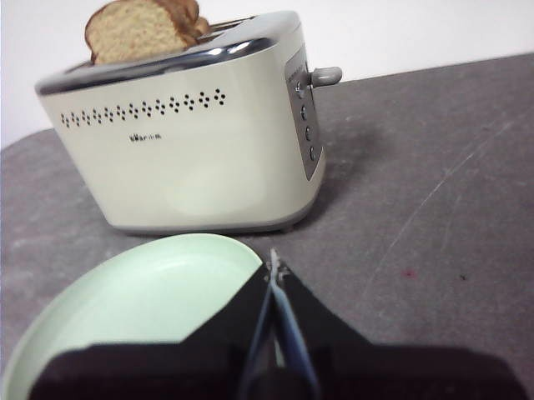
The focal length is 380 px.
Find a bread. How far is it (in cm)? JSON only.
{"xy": [127, 34], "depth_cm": 33.0}
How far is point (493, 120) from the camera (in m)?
0.467
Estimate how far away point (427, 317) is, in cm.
25.6
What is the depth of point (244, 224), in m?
0.361
